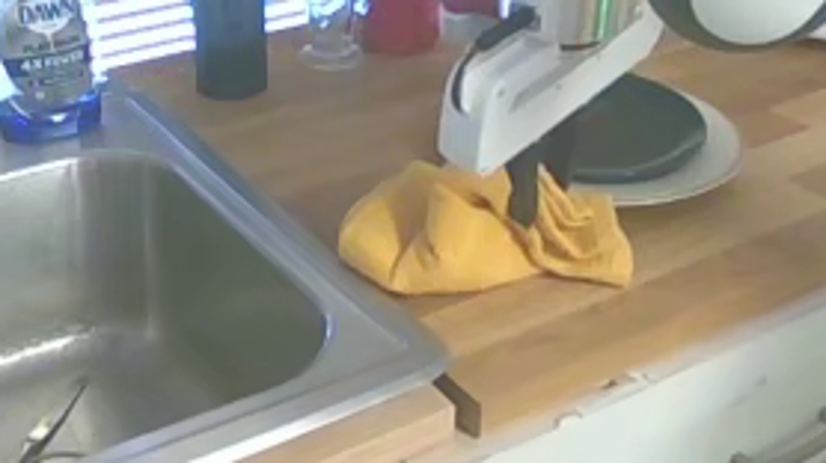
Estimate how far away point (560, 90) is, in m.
0.76
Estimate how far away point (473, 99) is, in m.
0.71
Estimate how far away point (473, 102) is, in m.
0.71
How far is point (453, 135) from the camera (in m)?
0.73
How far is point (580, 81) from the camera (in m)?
0.78
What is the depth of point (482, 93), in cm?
70.3
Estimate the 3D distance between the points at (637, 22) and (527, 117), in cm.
11.7
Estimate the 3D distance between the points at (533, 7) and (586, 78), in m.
0.10
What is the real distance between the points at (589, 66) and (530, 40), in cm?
7.3
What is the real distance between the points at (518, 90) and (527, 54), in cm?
2.5
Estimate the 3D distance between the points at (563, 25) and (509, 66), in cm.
4.2
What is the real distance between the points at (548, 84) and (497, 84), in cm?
6.0
